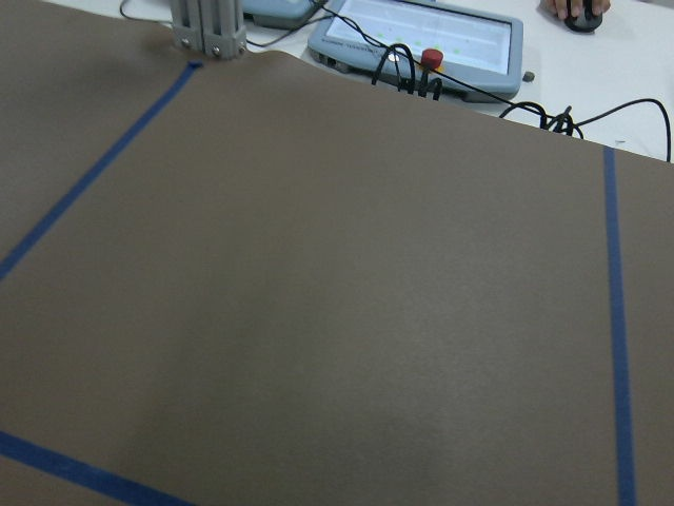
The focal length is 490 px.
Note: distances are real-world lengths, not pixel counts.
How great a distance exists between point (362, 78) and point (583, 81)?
13.56 inches

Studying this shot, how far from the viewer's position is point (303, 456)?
25.9cm

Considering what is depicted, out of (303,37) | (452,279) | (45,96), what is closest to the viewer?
(452,279)

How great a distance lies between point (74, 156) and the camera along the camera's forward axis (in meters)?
0.381

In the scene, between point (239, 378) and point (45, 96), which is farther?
point (45, 96)

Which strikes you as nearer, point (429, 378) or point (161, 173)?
point (429, 378)

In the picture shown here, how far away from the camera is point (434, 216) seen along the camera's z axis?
37.9cm

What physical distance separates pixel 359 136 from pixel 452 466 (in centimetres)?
27.9

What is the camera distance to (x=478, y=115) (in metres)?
0.471

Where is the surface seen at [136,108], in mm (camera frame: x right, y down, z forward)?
(-176, -125, 425)

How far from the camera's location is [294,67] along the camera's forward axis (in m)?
0.489

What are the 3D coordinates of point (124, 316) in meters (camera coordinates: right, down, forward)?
(-0.131, 0.040, 0.299)

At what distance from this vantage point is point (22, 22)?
49.2 centimetres

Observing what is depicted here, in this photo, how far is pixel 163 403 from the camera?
10.58 inches

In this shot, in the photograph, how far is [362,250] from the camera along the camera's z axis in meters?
0.351

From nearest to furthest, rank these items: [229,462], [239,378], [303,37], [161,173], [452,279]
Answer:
[229,462], [239,378], [452,279], [161,173], [303,37]

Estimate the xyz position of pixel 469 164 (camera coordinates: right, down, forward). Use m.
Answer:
(0.114, -0.075, 0.423)

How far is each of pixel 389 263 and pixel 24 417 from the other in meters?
0.235

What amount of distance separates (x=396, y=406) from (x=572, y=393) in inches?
4.35

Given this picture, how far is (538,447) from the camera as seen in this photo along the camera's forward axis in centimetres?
27.4

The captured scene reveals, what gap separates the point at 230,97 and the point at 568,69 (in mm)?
563

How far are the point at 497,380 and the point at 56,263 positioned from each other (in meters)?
0.291

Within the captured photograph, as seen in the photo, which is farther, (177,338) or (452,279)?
(452,279)
